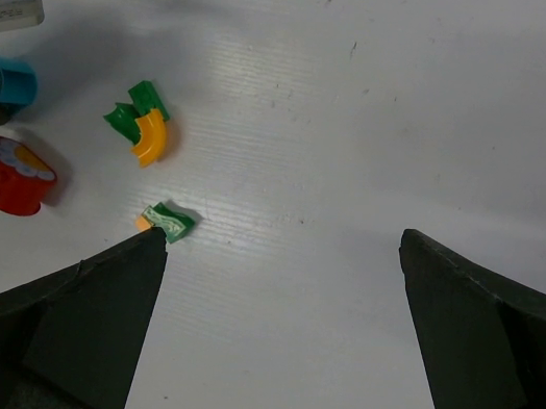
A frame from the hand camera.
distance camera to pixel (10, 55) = 0.331m
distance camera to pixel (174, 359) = 0.339m
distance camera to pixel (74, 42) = 0.314m
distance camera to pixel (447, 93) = 0.251m
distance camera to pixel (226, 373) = 0.329m
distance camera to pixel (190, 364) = 0.336m
